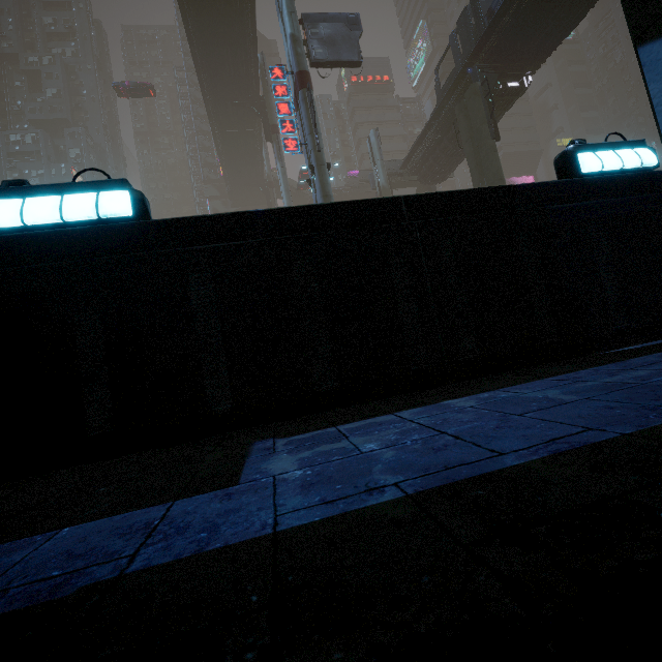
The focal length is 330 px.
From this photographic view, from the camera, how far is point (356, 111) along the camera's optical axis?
201 feet

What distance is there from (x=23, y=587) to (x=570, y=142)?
5.74 metres

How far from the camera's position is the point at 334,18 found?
2031 cm

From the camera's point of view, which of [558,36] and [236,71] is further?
[236,71]

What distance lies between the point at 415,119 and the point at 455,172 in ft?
44.9

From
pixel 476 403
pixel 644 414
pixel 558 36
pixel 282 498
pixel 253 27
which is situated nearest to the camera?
pixel 282 498

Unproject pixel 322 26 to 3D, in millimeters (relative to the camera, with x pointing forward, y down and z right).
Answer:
(20109, -18507, -534)

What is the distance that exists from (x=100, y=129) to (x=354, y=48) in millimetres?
58123

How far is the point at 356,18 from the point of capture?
2056cm

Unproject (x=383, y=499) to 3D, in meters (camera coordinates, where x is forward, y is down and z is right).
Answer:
(1.04, 0.53, 0.16)

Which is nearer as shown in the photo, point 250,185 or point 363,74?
point 250,185

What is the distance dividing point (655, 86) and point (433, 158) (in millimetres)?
30442

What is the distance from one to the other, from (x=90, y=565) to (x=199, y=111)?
72623 mm

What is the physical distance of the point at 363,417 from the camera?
2.42 metres

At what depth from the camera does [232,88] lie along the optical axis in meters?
33.4

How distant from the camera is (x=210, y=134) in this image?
5903 centimetres

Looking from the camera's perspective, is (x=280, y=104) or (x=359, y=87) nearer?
(x=280, y=104)

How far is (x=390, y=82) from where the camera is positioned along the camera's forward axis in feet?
203

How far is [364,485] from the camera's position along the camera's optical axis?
46.1 inches

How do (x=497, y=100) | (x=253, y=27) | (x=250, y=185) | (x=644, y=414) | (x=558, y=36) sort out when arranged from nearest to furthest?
(x=644, y=414) < (x=558, y=36) < (x=497, y=100) < (x=253, y=27) < (x=250, y=185)

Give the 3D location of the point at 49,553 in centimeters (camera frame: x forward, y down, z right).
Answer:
(110, 74, -94)

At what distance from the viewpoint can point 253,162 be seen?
151 feet

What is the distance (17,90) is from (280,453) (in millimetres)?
85847
